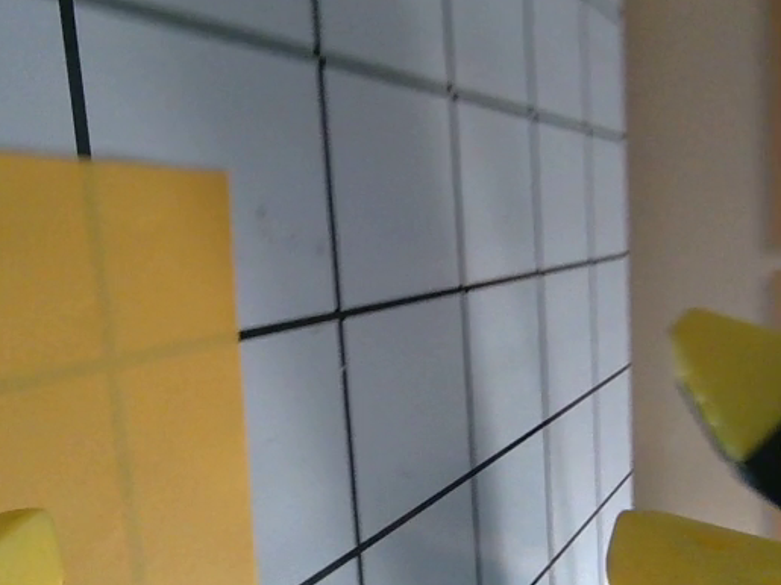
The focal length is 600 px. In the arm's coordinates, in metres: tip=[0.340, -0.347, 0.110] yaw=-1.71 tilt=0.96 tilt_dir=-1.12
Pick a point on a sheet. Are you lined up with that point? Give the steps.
Sheet: pixel (23, 378)
Spot straight below the gripper: (49, 454)
Error right in the picture ≈ -0.007 m
Error up in the picture ≈ 0.021 m
Picture right, in the arm's axes = (cos(yaw), sin(yaw)) = (cos(-1.71), sin(-1.71)) = (-0.139, -0.990)
Picture up, in the arm's axes = (-sin(yaw), cos(yaw)) = (0.990, -0.139)
Move = error right × picture right + error up × picture up = -0.007 × (-0.139, -0.990) + 0.021 × (0.990, -0.139) = (0.022, 0.004) m
Goal = tip + move = (0.340, -0.347) + (0.022, 0.004) = (0.362, -0.343) m
Distance to move = √(0.022² + 0.004²) = 0.022 m
Lined up (within 0.02 m)? 0.022 ≥ 0.02, so no
